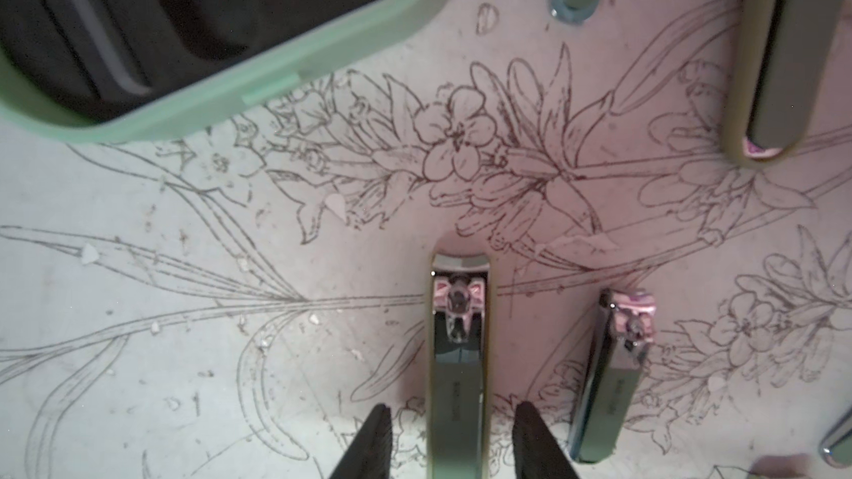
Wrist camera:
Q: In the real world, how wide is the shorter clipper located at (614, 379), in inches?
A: Best guess: 0.5in.
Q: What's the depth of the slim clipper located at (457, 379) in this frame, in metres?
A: I'd estimate 0.090m.
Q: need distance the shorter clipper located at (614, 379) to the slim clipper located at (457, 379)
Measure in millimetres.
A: 44mm or so.
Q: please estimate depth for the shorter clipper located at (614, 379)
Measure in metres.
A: Roughly 0.094m.
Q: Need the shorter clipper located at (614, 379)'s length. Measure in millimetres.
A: I'd guess 54mm.
